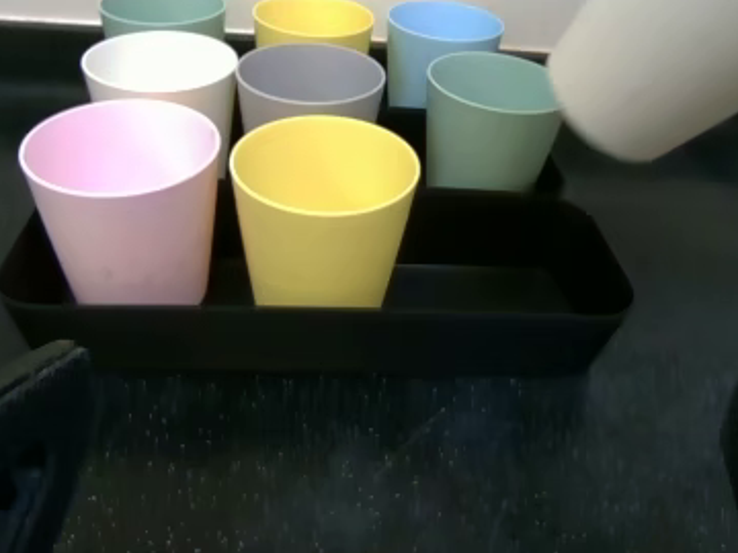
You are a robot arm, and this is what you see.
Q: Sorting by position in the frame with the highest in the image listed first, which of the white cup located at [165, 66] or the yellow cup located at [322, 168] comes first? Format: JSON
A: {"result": "the white cup"}
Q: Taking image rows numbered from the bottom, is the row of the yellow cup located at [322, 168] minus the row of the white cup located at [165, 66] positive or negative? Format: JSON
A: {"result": "negative"}
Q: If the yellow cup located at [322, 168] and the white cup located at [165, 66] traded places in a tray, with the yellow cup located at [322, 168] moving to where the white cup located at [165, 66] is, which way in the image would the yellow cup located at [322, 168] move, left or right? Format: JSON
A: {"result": "left"}
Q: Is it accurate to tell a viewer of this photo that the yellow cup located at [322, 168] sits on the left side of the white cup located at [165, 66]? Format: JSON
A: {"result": "no"}
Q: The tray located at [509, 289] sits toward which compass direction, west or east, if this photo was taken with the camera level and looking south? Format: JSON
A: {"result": "west"}
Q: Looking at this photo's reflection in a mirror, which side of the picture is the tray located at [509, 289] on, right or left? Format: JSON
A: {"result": "left"}
